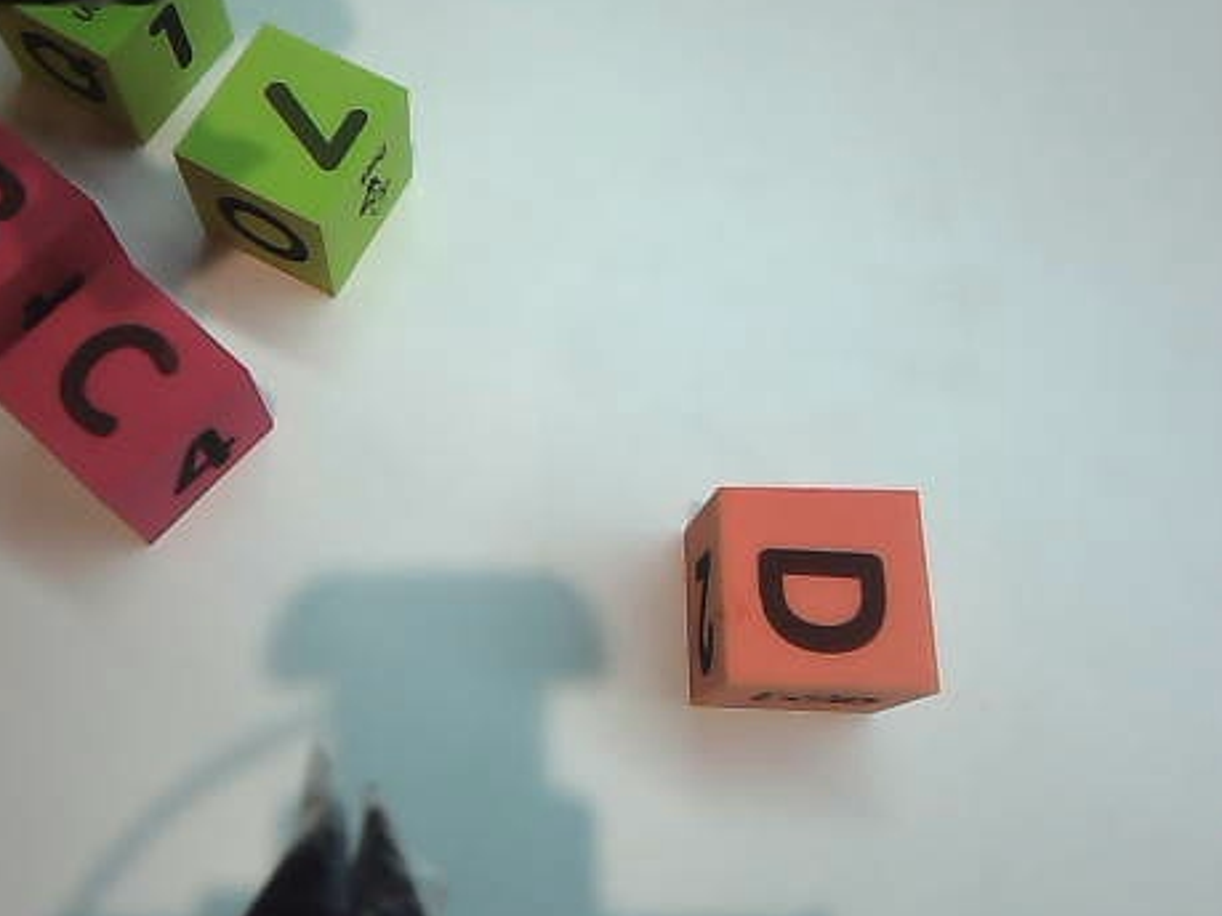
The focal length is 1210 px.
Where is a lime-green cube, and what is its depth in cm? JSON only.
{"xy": [296, 155], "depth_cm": 34.4}
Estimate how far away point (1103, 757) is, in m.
0.34
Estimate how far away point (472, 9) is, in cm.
42.2
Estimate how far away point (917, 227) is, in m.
0.39
